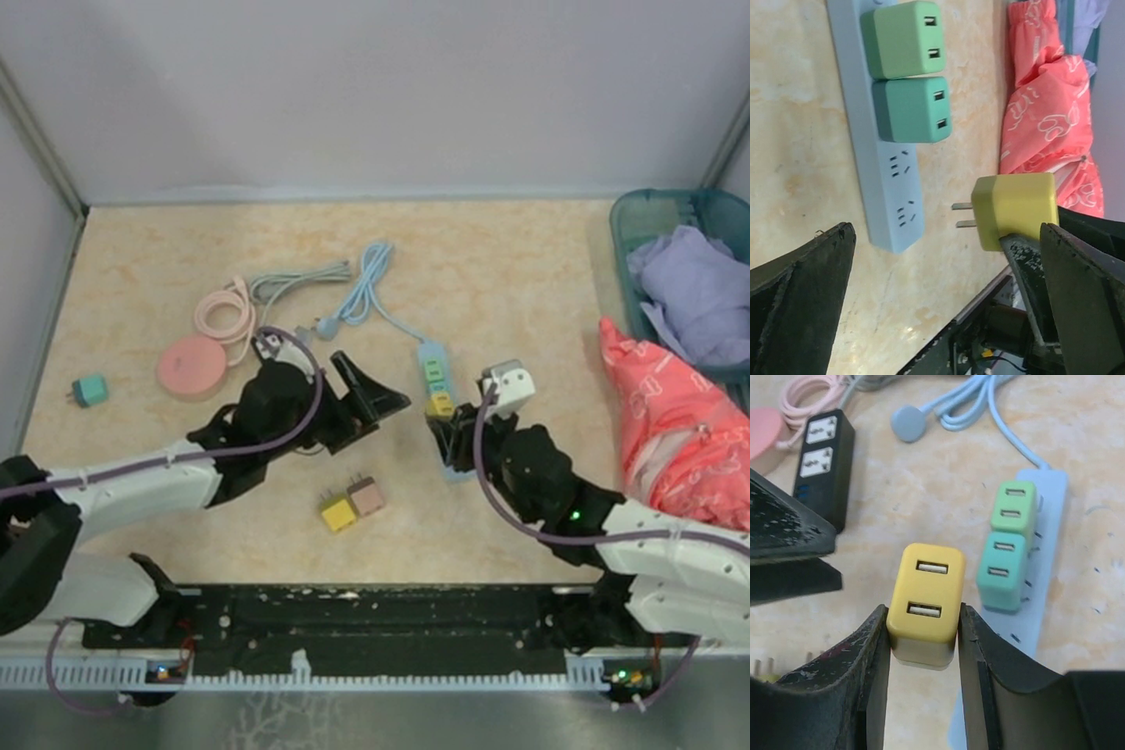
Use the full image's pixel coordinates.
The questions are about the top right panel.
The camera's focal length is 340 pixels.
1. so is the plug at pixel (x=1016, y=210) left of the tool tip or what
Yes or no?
No.
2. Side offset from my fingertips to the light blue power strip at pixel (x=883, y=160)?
0.045 meters left, more or less.
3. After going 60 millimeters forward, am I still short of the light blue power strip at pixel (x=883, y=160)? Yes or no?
Yes.
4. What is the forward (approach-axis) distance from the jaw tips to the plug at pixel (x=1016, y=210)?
About 0.026 meters, forward only.
